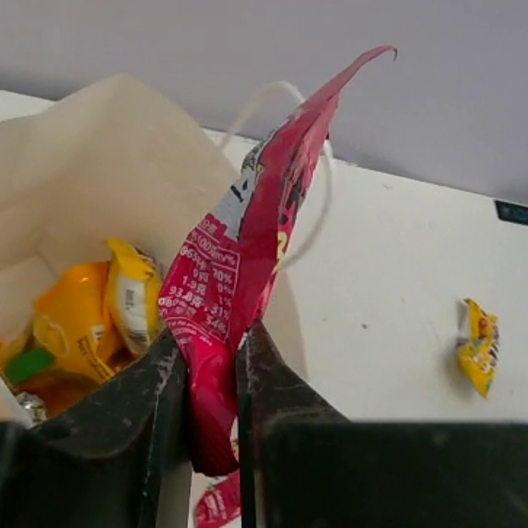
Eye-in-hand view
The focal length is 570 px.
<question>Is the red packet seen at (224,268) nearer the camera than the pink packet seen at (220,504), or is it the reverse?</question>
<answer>red packet</answer>
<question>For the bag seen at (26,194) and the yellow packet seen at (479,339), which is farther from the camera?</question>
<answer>yellow packet</answer>
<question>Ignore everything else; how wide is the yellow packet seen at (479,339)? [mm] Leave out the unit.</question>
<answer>52</answer>
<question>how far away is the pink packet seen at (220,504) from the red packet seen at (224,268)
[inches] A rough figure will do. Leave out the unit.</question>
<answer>17</answer>
